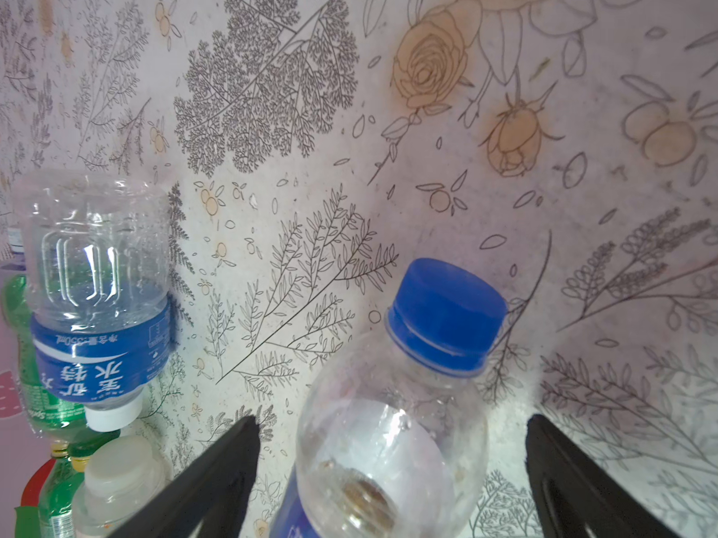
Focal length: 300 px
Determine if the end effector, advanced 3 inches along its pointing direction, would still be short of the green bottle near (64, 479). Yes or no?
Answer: Yes.
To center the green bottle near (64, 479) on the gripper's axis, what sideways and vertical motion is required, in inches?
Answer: left: 12.8 / down: 8.9
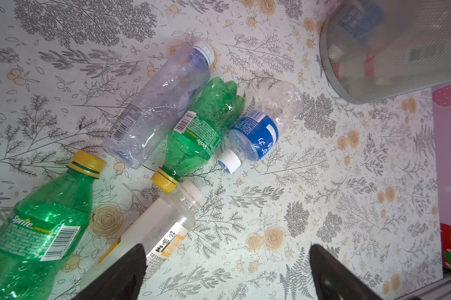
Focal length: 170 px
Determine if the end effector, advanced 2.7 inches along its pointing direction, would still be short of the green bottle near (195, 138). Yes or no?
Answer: Yes.
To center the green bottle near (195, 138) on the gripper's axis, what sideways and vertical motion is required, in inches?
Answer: left: 1.5 / up: 0.7
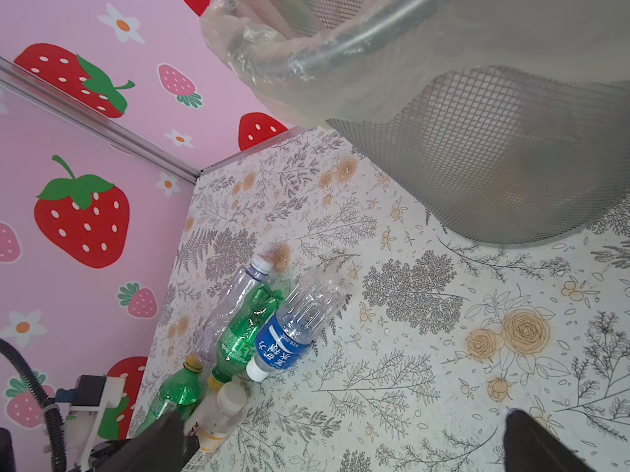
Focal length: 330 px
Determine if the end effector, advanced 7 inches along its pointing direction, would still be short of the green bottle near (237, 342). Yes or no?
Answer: Yes.
